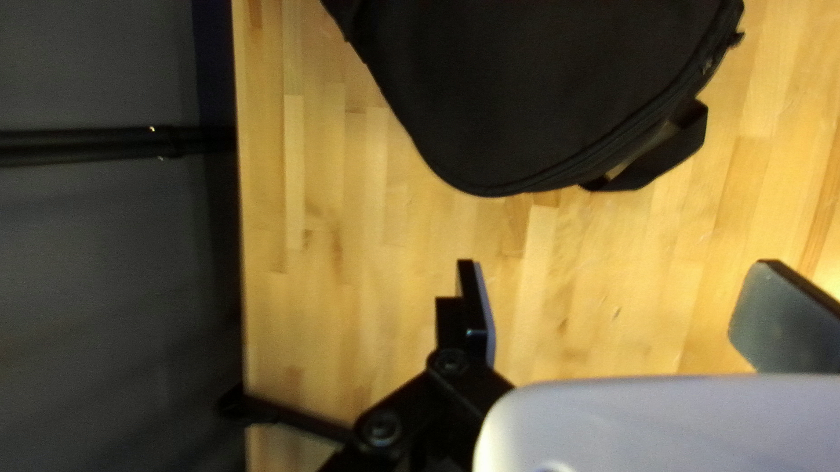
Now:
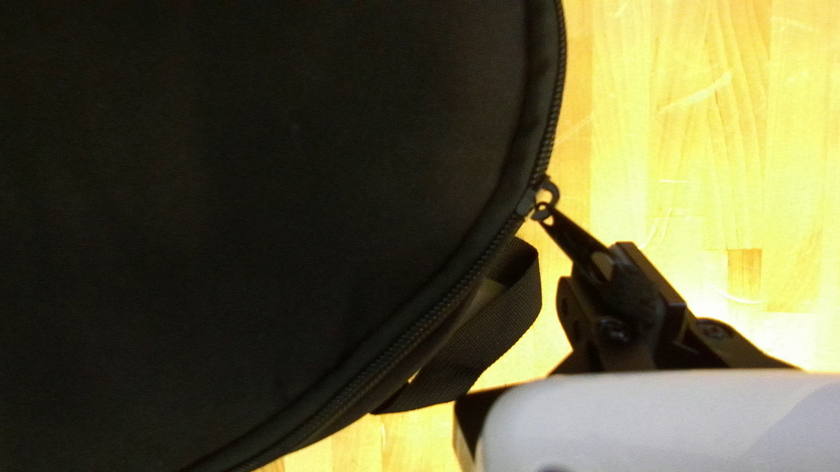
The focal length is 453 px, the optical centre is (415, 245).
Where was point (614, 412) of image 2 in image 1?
on the gripper
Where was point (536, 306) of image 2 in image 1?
[701, 141]
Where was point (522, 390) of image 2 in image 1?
on the gripper
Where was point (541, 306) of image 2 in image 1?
[704, 142]
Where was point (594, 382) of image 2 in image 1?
on the gripper
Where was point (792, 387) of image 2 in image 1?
on the gripper
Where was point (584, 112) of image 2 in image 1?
[759, 25]
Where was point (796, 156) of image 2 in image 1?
out of view
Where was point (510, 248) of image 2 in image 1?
[689, 109]
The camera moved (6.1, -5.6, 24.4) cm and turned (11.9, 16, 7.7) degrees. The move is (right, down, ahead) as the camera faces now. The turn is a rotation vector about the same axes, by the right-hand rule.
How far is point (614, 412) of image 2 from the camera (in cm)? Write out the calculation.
Same point in image 1: it moves with the camera, so can't triangulate
Depth ≈ 7.2 cm
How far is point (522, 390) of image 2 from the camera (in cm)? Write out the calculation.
Same point in image 1: it moves with the camera, so can't triangulate
Depth ≈ 7.8 cm
